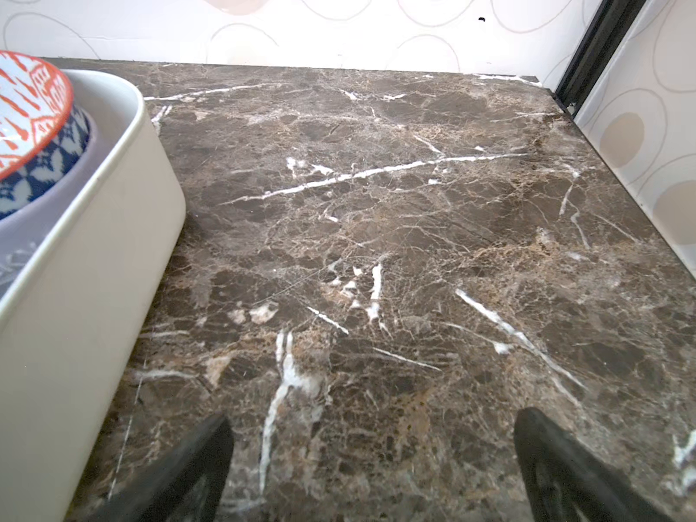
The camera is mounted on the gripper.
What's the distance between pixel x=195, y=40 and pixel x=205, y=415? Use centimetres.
About 39.4 centimetres.
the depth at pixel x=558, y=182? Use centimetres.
Pixel x=558, y=182 sits about 24.6 centimetres away.
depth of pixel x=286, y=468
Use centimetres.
It's 13.9 centimetres away.
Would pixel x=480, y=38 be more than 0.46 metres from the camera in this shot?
No
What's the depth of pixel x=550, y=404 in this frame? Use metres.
The depth is 0.148 metres.
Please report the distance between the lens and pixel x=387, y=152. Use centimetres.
Its depth is about 26.9 centimetres.
